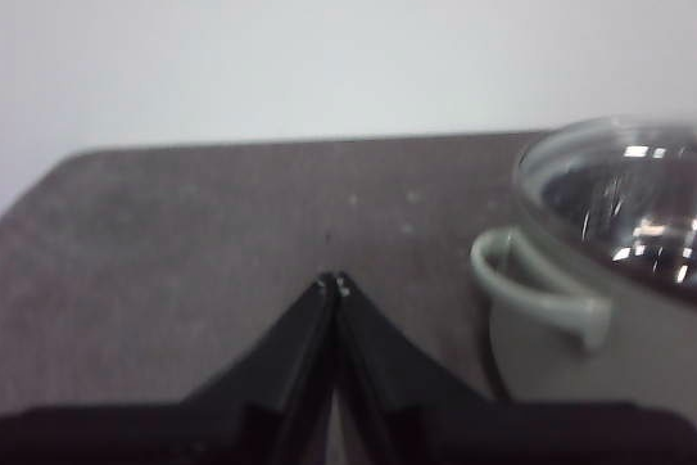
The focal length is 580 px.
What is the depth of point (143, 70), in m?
0.778
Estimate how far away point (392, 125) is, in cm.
83.1
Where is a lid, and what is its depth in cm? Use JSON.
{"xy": [636, 193], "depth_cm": 38.6}
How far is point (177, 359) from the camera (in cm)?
40.8
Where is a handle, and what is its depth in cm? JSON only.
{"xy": [573, 308], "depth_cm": 24.6}
